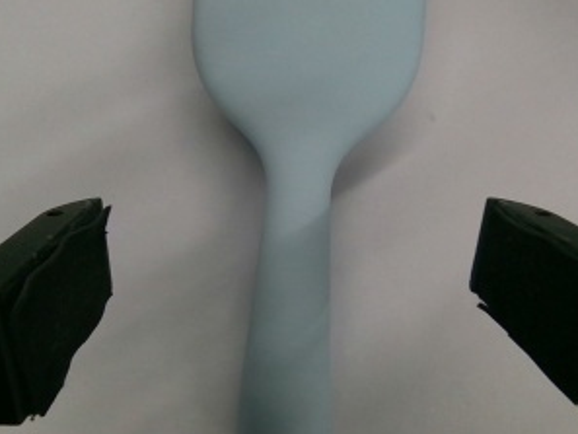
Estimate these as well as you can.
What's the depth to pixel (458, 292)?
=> 6.3 in
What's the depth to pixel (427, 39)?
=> 6.6 in
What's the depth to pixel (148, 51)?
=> 6.3 in
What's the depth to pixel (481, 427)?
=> 6.2 in
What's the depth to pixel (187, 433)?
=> 5.9 in
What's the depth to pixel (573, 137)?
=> 6.6 in
